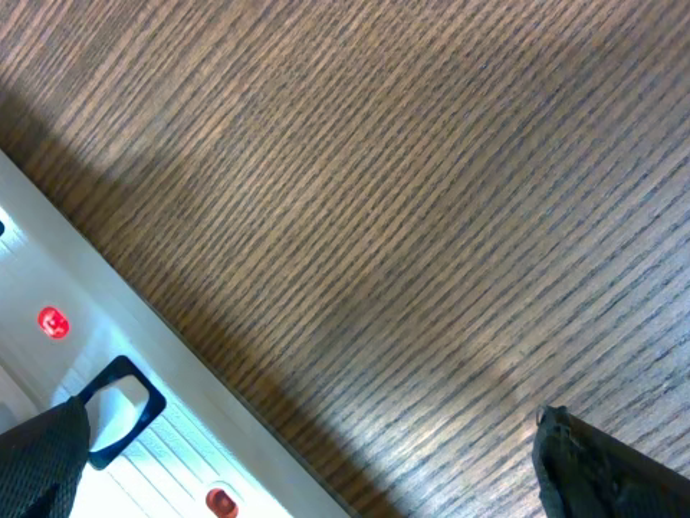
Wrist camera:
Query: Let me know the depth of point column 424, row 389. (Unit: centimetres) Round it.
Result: 11 cm.
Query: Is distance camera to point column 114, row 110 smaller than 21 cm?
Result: Yep.
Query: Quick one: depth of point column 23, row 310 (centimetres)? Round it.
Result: 10 cm.
